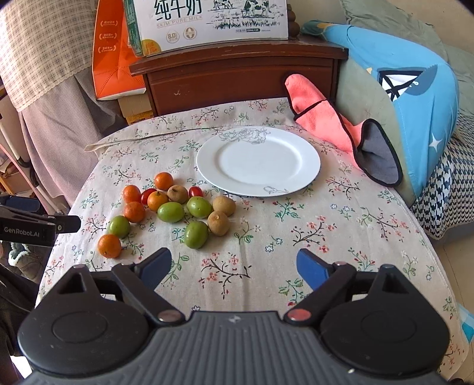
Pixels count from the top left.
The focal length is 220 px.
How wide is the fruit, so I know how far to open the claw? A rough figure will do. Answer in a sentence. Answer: Width-wise, the fruit comes in at 39 millimetres.
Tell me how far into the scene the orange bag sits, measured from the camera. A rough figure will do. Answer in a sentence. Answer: The distance from the camera to the orange bag is 467 millimetres.
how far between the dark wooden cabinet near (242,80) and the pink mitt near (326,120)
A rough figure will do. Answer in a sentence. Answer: In the real scene, the dark wooden cabinet and the pink mitt are separated by 204 millimetres, point to point.
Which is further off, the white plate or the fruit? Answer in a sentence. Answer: Checking the white plate against the fruit, the farther from the camera turns out to be the white plate.
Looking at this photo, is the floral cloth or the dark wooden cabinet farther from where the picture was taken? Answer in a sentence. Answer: Comparing the floral cloth with the dark wooden cabinet, the object at greater depth is the dark wooden cabinet.
